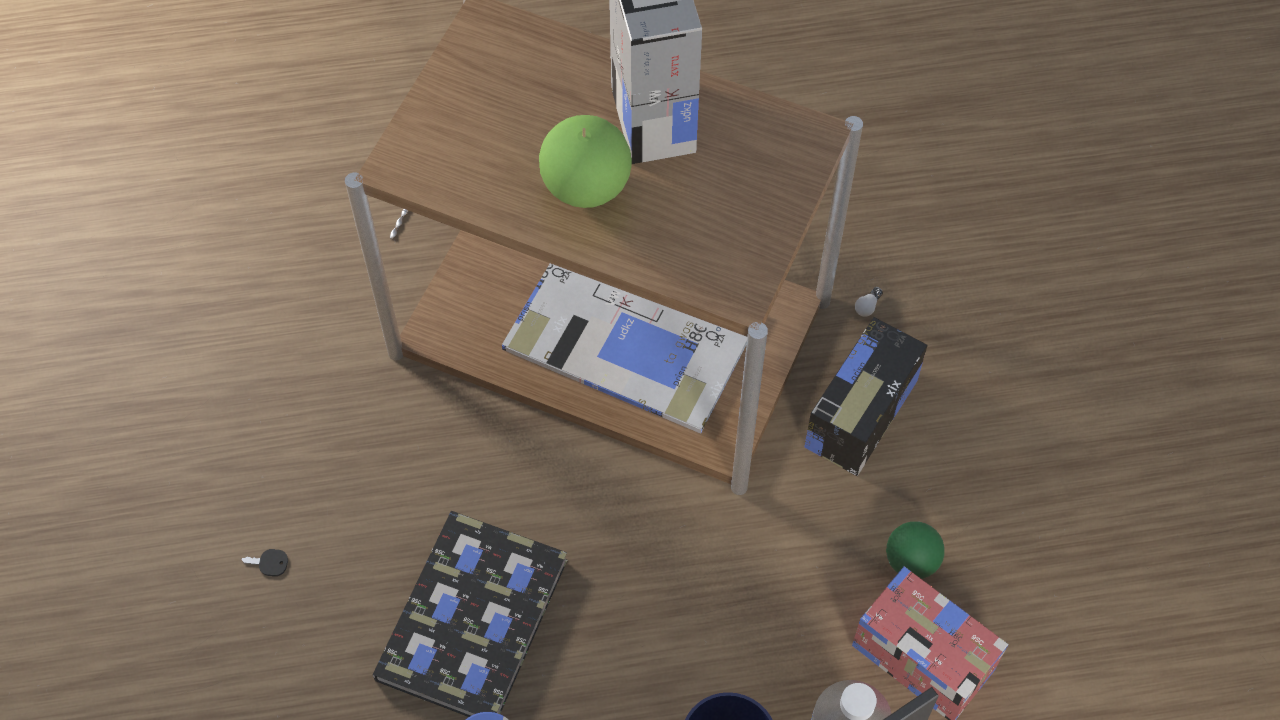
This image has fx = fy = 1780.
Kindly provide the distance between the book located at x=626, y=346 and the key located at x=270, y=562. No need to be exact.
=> 0.4 m
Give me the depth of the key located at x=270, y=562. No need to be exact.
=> 1.8 m
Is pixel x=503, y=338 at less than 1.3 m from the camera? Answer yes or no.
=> no
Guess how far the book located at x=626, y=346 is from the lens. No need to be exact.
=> 1.9 m
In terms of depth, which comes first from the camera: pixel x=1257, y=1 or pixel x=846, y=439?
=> pixel x=846, y=439
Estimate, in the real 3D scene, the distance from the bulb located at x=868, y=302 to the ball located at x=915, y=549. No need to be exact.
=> 0.3 m
